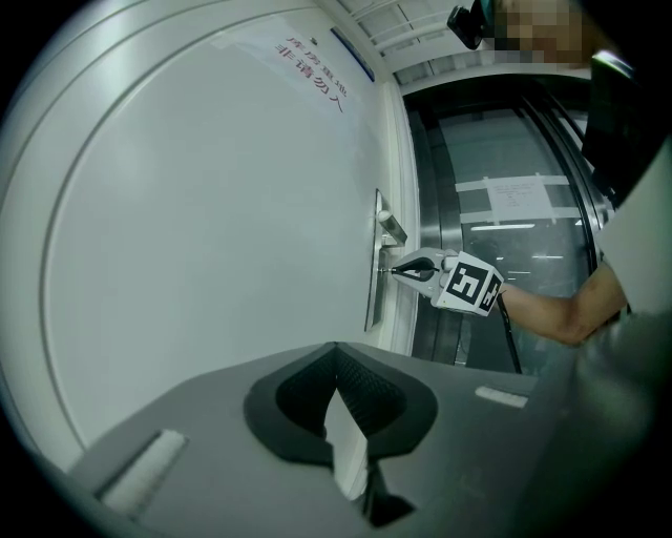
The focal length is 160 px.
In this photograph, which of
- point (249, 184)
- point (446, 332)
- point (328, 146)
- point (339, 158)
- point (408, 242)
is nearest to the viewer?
point (249, 184)

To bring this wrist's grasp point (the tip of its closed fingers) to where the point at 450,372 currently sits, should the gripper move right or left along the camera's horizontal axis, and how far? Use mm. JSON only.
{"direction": "right", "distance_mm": 48}

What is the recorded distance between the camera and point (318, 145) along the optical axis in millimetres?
213

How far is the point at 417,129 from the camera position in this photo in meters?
0.728

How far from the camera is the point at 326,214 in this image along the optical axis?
23.0cm

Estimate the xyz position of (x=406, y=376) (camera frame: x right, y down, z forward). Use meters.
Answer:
(0.033, 0.052, 0.062)

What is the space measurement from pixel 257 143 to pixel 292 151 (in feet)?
0.162

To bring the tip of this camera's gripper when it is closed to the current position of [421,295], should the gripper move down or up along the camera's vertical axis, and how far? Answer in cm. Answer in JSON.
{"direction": "down", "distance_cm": 7.1}

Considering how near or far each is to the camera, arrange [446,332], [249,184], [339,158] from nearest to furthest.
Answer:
[249,184] → [339,158] → [446,332]

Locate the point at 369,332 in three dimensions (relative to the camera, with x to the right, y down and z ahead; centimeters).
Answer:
(7.2, 14.8, 32.9)

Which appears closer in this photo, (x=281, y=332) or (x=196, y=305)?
(x=196, y=305)

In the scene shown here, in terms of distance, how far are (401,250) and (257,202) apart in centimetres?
36.1

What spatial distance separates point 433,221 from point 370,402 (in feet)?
2.443

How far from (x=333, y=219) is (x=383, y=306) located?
0.247 metres

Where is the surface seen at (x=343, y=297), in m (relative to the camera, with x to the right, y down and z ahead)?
(0.013, 0.055, 0.263)

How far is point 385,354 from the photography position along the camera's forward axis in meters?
0.086

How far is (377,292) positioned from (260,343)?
26.2cm

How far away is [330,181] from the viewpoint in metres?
0.235

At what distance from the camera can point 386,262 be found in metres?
0.376

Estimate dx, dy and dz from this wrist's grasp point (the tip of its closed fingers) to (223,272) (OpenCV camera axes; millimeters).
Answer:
(-111, -47, 16)

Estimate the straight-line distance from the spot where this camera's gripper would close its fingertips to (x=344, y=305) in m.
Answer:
0.157

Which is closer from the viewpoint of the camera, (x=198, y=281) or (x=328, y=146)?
(x=198, y=281)

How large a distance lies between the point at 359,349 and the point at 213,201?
0.170 m

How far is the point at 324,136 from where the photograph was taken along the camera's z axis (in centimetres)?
22.3

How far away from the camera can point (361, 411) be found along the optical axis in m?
0.073

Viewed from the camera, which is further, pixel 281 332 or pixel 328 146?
pixel 328 146

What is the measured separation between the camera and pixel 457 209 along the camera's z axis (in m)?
0.651
